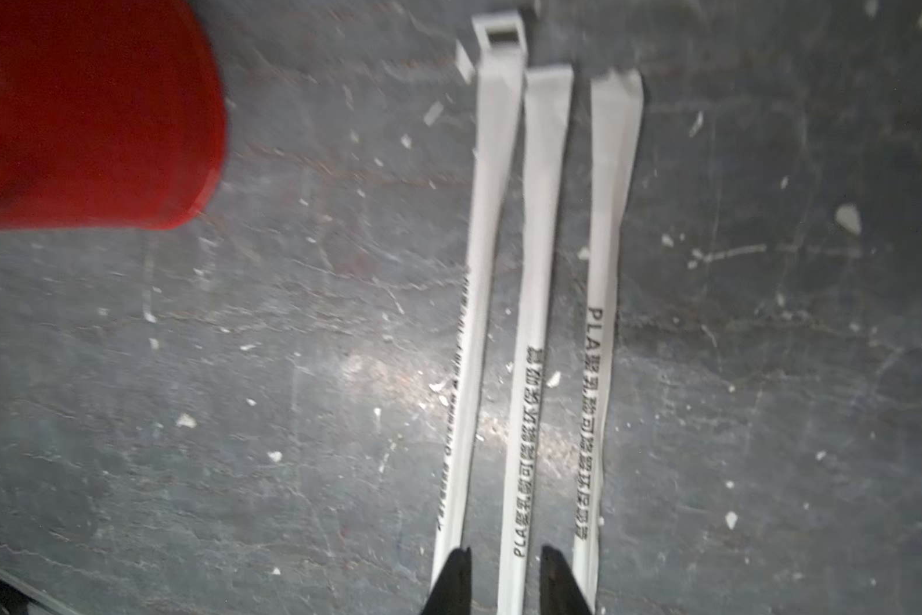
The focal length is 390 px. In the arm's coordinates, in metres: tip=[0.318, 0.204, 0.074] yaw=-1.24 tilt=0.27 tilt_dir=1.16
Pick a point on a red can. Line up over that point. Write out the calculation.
Red can: at (98, 103)
Spot straight below the gripper: (545, 432)
Error right in the picture ~ -0.132 m
Error up in the picture ~ 0.106 m
Picture right, in the arm's axes = (cos(yaw), sin(yaw)) = (cos(-1.24), sin(-1.24)) = (0.325, -0.946)
Picture up, in the arm's axes = (-sin(yaw), cos(yaw)) = (0.946, 0.325)
Move = error right * picture right + error up * picture up = -0.132 * (0.325, -0.946) + 0.106 * (0.946, 0.325) = (0.057, 0.159) m
Target = tip + move = (0.318, 0.204) + (0.057, 0.159) = (0.375, 0.363) m
Length of the move = sqrt(0.057**2 + 0.159**2) = 0.169 m
Lined up before moving (within 0.02 m)? 0.169 >= 0.02, so no
